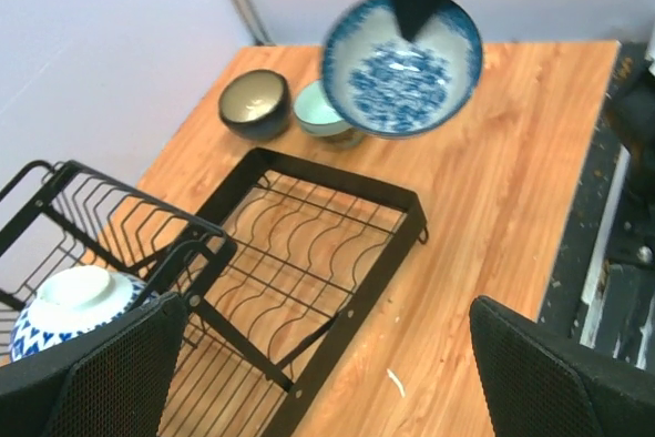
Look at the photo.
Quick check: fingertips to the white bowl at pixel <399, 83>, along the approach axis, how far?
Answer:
26.2 centimetres more.
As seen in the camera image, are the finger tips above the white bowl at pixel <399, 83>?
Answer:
Nope.
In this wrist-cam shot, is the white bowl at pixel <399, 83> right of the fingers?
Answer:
yep
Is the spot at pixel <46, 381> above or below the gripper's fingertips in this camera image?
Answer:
The spot at pixel <46, 381> appears below the gripper's fingertips in the camera image.
